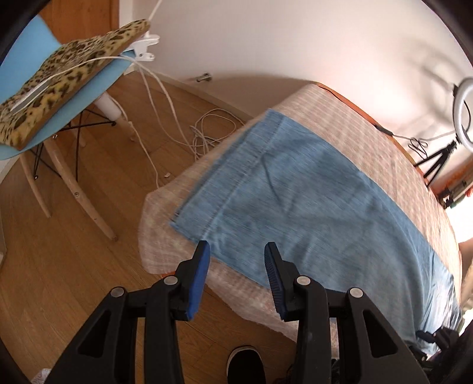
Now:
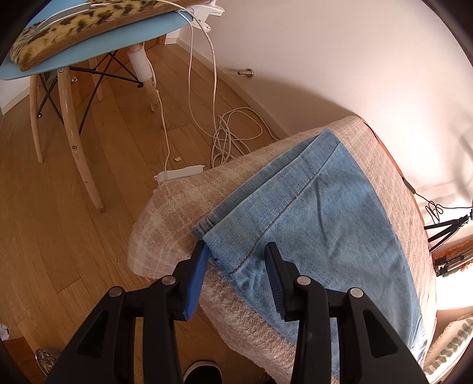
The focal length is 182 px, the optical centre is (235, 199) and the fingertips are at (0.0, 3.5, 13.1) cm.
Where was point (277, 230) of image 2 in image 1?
[232, 203]
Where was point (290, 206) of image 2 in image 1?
[240, 183]
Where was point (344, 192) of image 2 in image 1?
[293, 157]
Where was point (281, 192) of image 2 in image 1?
[229, 175]
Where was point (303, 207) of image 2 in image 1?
[252, 180]
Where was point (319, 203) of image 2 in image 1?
[268, 173]
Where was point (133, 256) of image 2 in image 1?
[144, 258]
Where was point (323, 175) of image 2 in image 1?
[270, 150]
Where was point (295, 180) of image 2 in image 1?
[241, 162]
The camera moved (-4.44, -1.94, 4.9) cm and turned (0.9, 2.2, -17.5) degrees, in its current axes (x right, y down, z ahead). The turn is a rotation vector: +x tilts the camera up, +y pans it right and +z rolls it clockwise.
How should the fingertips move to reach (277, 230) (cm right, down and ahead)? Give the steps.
In image 1: (232, 203)
Lens distortion: small
Without the rotation = (232, 203) rotated by (-0.9, -2.2, 17.5) degrees = (224, 204)
Shift in x = 224 - 277 = -53 px
Pixels from centre = 224 - 235 = -11 px
Depth = (focal length * move right - pixels from centre * move ahead) / shift = (182 * (-4.44) - (-11) * 4.9) / (-53) = (-808.08 - (-53.9)) / (-53) = -754.18 / (-53) = 14.2 cm
Right of the camera = (x - centre x) * depth / focal length = (277 - 235) * 14.2 / 182 = 3.3 cm
Down from the camera = (y - centre y) * depth / focal length = (230 - 199) * 14.2 / 182 = 2.4 cm
Offset = (right, down, depth) - fingertips = (3.3, 2.4, 14.2) - (0.0, 3.5, 13.1) = (3.3, -1.1, 1.1) cm
Would the fingertips close on that exact spot? maybe
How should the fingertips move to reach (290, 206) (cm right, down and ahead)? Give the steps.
In image 1: (240, 183)
Lens distortion: small
Without the rotation = (240, 183) rotated by (-0.9, -2.2, 17.5) degrees = (237, 187)
Shift in x = 237 - 290 = -53 px
Pixels from centre = 237 - 235 = 2 px
Depth = (focal length * move right - pixels from centre * move ahead) / shift = (182 * (-4.44) - 2 * 4.9) / (-53) = (-808.08 - 9.8) / (-53) = -817.88 / (-53) = 15.4 cm
Right of the camera = (x - centre x) * depth / focal length = (290 - 235) * 15.4 / 182 = 4.7 cm
Down from the camera = (y - centre y) * depth / focal length = (206 - 199) * 15.4 / 182 = 0.6 cm
Offset = (right, down, depth) - fingertips = (4.7, 0.6, 15.4) - (0.0, 3.5, 13.1) = (4.7, -2.9, 2.3) cm
Would the fingertips close on that exact spot? no
